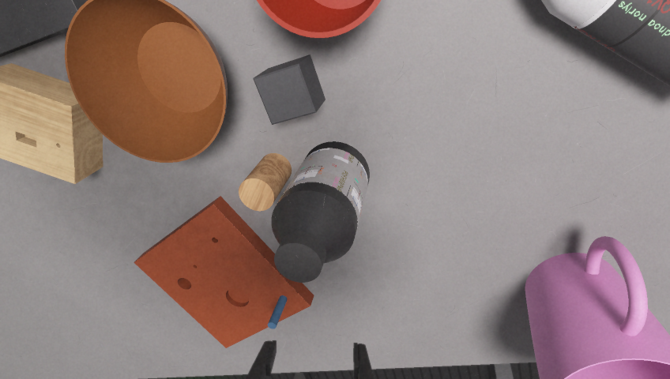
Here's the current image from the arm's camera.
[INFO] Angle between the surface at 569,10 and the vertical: 37°
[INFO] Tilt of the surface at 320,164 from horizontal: 90°
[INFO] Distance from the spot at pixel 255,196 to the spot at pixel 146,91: 13.1 cm
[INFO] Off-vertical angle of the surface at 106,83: 27°
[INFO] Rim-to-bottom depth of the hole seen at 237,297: 0.6 cm
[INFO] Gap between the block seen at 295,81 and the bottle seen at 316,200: 3.5 cm
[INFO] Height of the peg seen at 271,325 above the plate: 3.7 cm
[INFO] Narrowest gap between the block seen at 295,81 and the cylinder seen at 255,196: 4.0 cm
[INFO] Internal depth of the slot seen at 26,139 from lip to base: 0.9 cm
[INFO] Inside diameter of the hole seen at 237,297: 2.5 cm
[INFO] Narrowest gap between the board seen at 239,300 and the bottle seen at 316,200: 7.9 cm
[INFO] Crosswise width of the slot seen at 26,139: 0.9 cm
